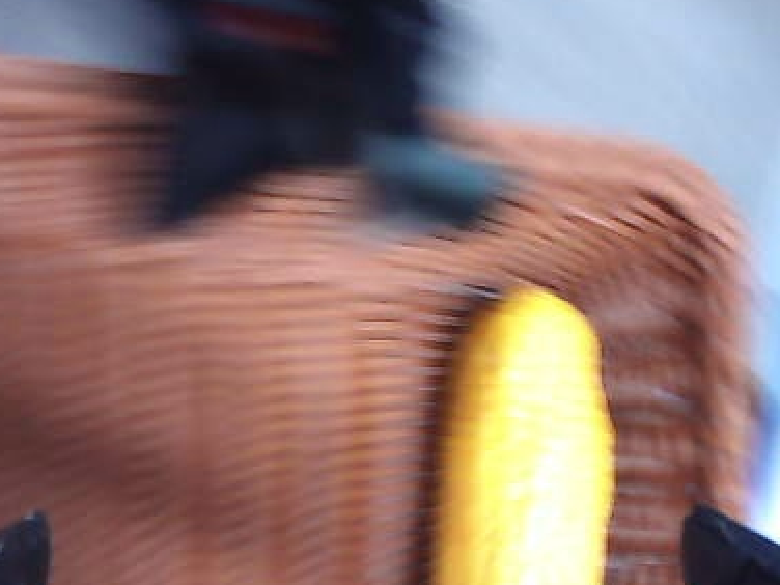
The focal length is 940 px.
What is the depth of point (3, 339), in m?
0.251
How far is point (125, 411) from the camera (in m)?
0.261
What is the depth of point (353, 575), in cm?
28.6
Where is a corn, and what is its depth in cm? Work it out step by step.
Location: (519, 538)
Edge pixels: (434, 539), (606, 549)
Apparent size = sqrt((606 - 434)^2 + (549 - 539)^2) = 172 px
Real size ≈ 5.1 cm
Depth = focal length * real size / apparent size = 940 * 5.1 / 172 = 27.9 cm
